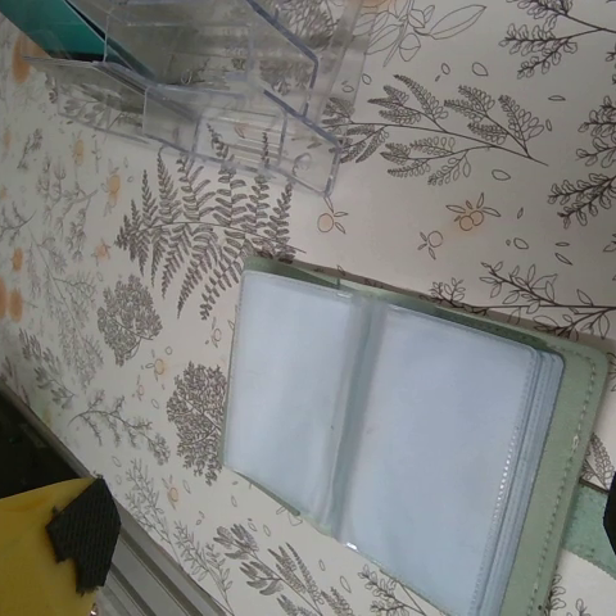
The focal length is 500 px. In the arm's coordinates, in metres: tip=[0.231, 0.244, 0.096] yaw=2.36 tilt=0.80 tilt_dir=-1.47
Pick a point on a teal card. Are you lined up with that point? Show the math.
Teal card: at (71, 19)
Spot straight below the gripper: (517, 427)
Error right in the picture ≈ -0.168 m
Error up in the picture ≈ 0.167 m
Picture right, in the arm's axes = (cos(yaw), sin(yaw)) = (cos(2.36), sin(2.36)) = (-0.710, 0.704)
Picture up, in the arm's axes = (-sin(yaw), cos(yaw)) = (-0.704, -0.710)
Move = error right · picture right + error up · picture up = -0.168 · (-0.710, 0.704) + 0.167 · (-0.704, -0.710) = (0.002, -0.237) m
Goal = tip + move = (0.231, 0.244) + (0.002, -0.237) = (0.233, 0.007) m
Distance to move = √(0.002² + (-0.237)²) = 0.237 m
Lined up (within 0.02 m)? 0.237 ≥ 0.02, so no
